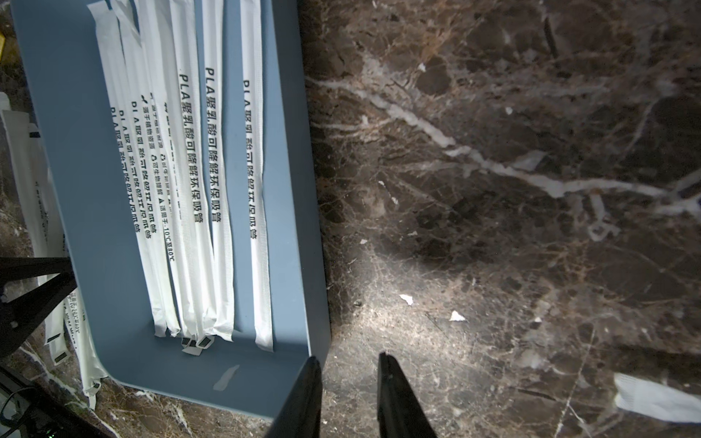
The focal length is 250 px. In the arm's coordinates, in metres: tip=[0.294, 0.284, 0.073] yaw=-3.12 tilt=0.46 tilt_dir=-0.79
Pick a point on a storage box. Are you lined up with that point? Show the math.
Storage box: at (144, 361)
Where the gripper would land: (380, 299)
Gap right in the image ≈ -0.183 m
Gap up in the image ≈ -0.063 m
Image right, in the arm's axes = (cos(yaw), sin(yaw)) = (cos(-3.12), sin(-3.12)) = (-1.000, -0.022)
Image up, in the arm's axes = (-sin(yaw), cos(yaw)) = (0.022, -1.000)
Move = gap right × image right + gap up × image up = -0.183 × (-1.000, -0.022) + (-0.063) × (0.022, -1.000) = (0.182, 0.067) m
New position = tip + move = (0.294, 0.284) + (0.182, 0.067) = (0.476, 0.351) m
Distance to move = √(0.182² + 0.067²) = 0.194 m
Lined up (within 0.02 m)? 0.194 ≥ 0.02, so no
